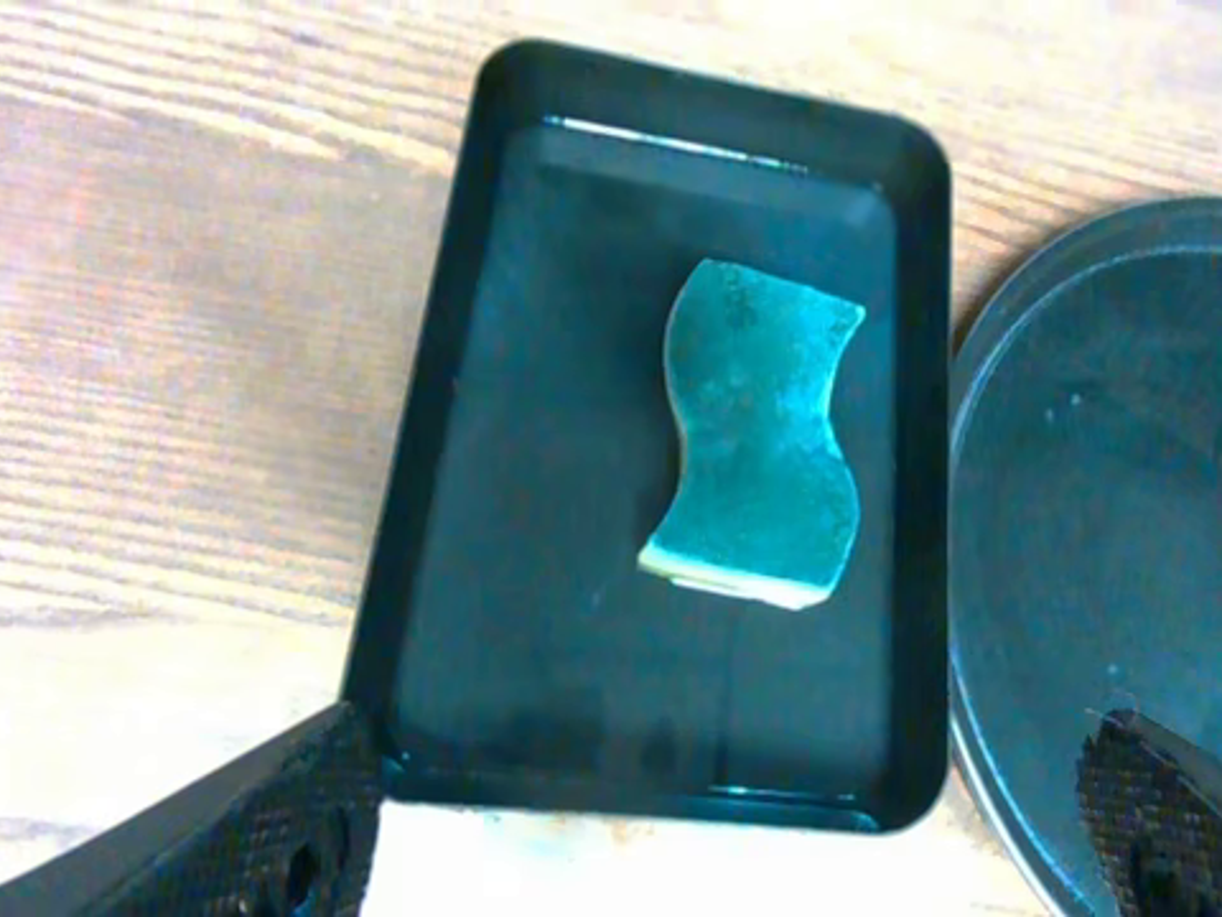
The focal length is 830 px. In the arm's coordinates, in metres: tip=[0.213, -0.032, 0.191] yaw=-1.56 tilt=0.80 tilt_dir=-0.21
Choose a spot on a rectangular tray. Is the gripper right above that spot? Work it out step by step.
Rectangular tray: at (423, 459)
Going straight down, the gripper lands at: (601, 736)
Error right in the image ≈ -0.066 m
Error up in the image ≈ 0.089 m
Image right, in the arm's axes = (cos(yaw), sin(yaw)) = (cos(-1.56), sin(-1.56)) = (0.011, -1.000)
Image up, in the arm's axes = (-sin(yaw), cos(yaw)) = (1.000, 0.011)
Move = error right × image right + error up × image up = -0.066 × (0.011, -1.000) + 0.089 × (1.000, 0.011) = (0.088, 0.067) m
New position = tip + move = (0.213, -0.032) + (0.088, 0.067) = (0.301, 0.035) m
Length of the move = √(0.088² + 0.067²) = 0.111 m
Lined up (within 0.02 m)? 0.111 ≥ 0.02, so no
